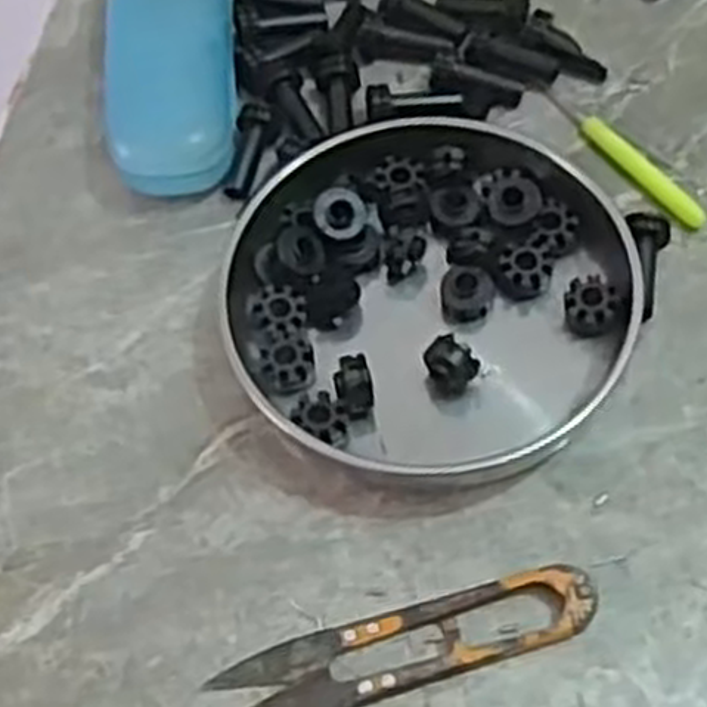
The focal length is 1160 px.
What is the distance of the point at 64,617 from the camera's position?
37.1 centimetres

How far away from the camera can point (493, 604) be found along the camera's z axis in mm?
363

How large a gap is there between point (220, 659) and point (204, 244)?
0.523ft

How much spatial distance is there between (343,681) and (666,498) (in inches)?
4.73

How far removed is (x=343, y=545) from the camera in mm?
376

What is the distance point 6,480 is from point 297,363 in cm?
10.6

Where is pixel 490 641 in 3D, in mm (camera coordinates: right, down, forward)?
(42, 88, 354)

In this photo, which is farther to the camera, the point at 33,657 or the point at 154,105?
the point at 154,105

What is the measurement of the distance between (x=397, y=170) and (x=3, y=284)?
0.15 m

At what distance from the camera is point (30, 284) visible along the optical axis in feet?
1.44

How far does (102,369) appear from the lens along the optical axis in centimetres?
41.7

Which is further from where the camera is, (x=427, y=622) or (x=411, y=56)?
(x=411, y=56)

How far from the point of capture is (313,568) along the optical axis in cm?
37.3

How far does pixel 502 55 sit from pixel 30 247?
200 millimetres

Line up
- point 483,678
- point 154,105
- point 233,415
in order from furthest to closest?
point 154,105, point 233,415, point 483,678

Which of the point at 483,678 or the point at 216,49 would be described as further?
the point at 216,49

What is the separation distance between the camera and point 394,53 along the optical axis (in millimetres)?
484

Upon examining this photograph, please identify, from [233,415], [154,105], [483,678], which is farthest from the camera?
[154,105]

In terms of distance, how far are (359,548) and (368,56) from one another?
0.705 ft

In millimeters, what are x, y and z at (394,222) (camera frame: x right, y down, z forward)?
(15, -48, 426)

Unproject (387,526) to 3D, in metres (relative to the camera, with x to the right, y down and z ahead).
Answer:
(0.011, 0.056, 0.380)

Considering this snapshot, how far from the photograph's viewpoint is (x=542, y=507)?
379mm

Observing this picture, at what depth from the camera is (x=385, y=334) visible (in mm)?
427
